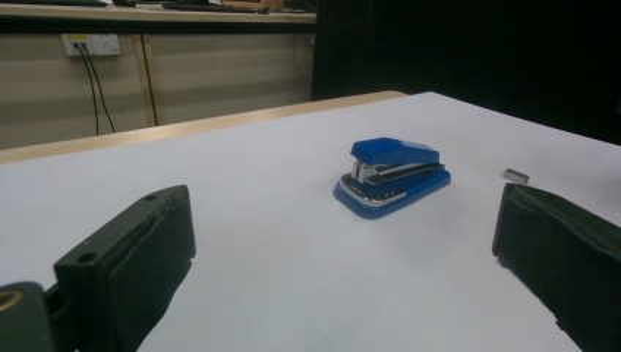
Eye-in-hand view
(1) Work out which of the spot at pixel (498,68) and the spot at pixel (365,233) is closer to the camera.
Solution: the spot at pixel (365,233)
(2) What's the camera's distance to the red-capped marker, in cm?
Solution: red-capped marker not visible
